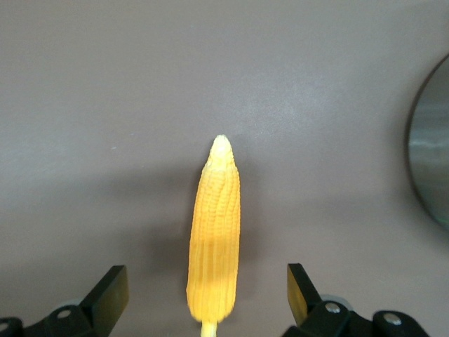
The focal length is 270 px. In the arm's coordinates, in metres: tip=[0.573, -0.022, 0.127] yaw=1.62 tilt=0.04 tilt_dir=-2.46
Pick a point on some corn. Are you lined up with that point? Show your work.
Corn: at (215, 226)
Going straight down, the gripper lands at: (215, 227)
Gap right in the image ≈ 0.000 m
Gap up in the image ≈ 0.001 m
Image right, in the arm's axes = (cos(yaw), sin(yaw)) = (cos(1.62), sin(1.62)) = (-0.049, 0.999)
Image up, in the arm's axes = (-sin(yaw), cos(yaw)) = (-0.999, -0.049)
Move = gap right × image right + gap up × image up = 0.000 × (-0.049, 0.999) + 0.001 × (-0.999, -0.049) = (-0.001, 0.000) m
Goal = tip + move = (0.573, -0.022) + (-0.001, 0.000) = (0.572, -0.022) m
Distance to move = √((-0.001)² + 0.000²) = 0.001 m
Lined up (within 0.02 m)? 0.001 < 0.02, so yes
